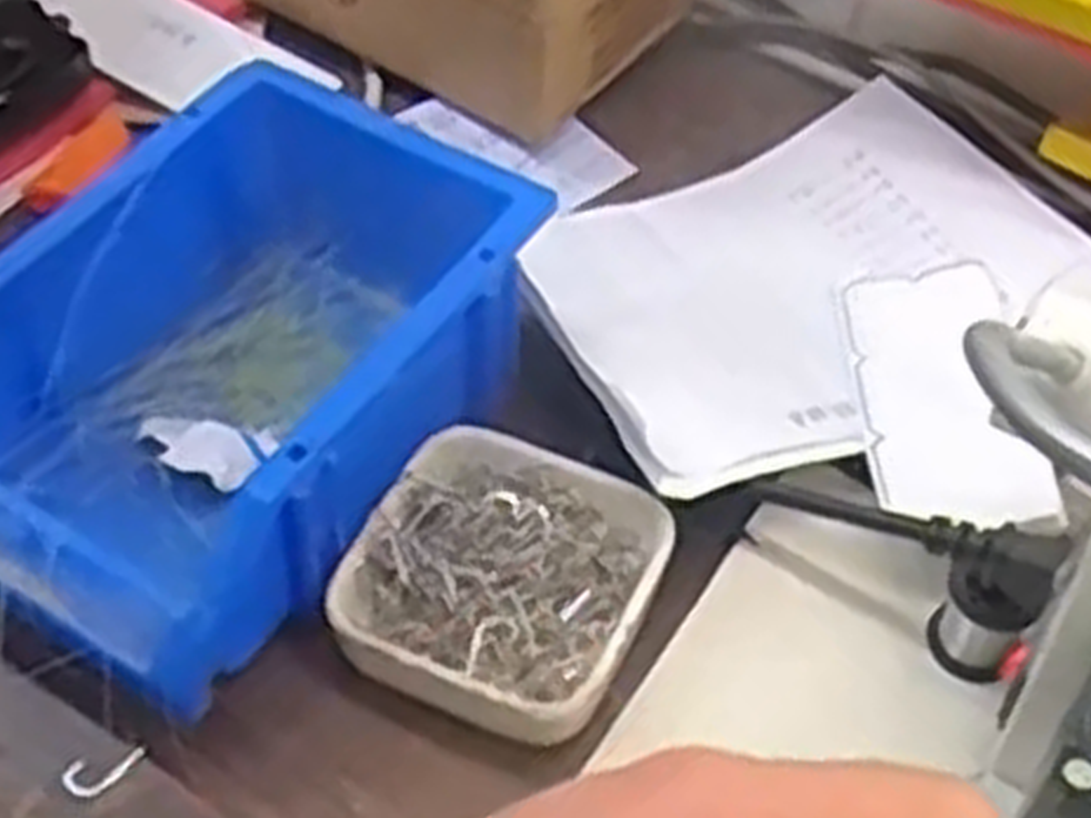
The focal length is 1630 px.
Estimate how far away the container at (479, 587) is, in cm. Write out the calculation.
Edge pixels: (366, 519), (632, 643)
Real size ≈ 8.5 cm
Apparent size = √((632 − 366)² + (643 − 519)²) = 293 px
Distance from the camera = focal length × real size / apparent size = 1630 × 8.5 / 293 = 47.3 cm
